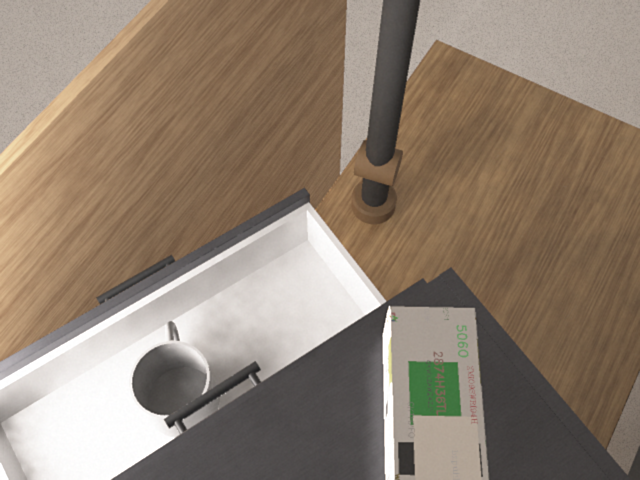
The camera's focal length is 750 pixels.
ok so the mug at <171, 381> and the spot at <575, 161>, which one is further away from the camera in this shot
Reply in plain English. The spot at <575, 161> is further away.
Which one is closer to the lens, the spot at <63, 7> or the spot at <389, 207>, in this image? Reply in plain English. Going with the spot at <389, 207>.
How far is the spot at <374, 206> from where the picture was taken? Reply in plain English. Its depth is about 49.1in.
Straight-line distance, the mug at <171, 381> to the spot at <490, 353>? Reply in plain English. Estimated: 15.7in.
Kindly provide the distance between the spot at <575, 161> and the spot at <389, 207>. Reply in plain English. approx 14.2in
The spot at <374, 206> and the spot at <359, 452>: distance? Reply in plain English. Best guess: 26.2in.
Which is nearer to the camera, would you say: the spot at <178, 401> or the spot at <359, 452>? Reply in plain English. The spot at <359, 452> is in front.
